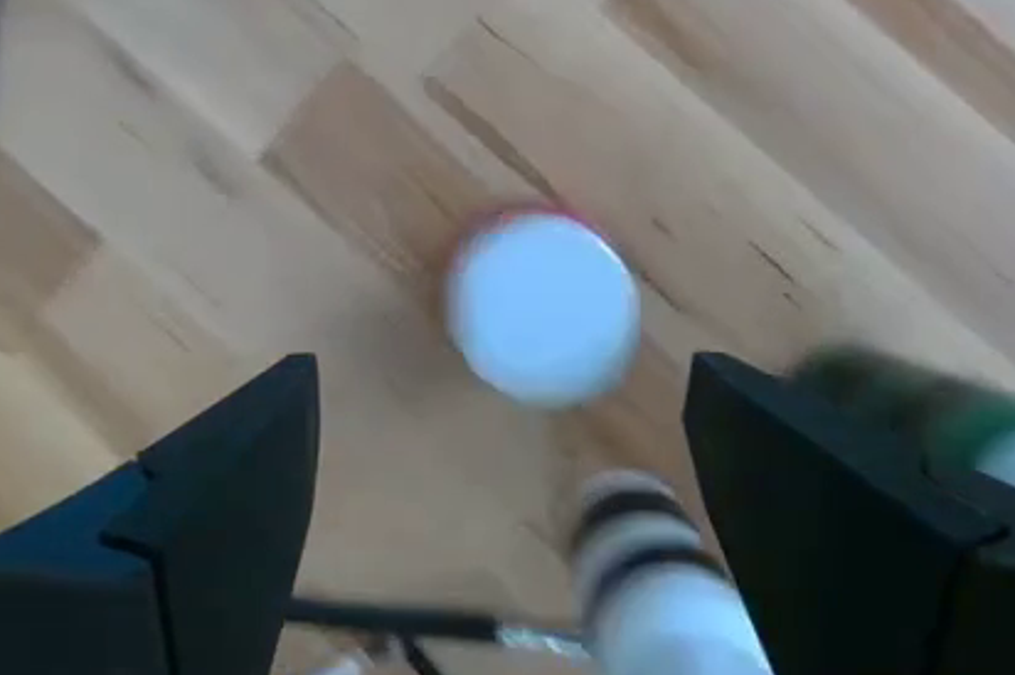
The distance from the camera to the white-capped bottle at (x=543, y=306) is 11.7 centimeters.
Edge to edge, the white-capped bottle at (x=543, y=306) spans 2.9 centimeters.
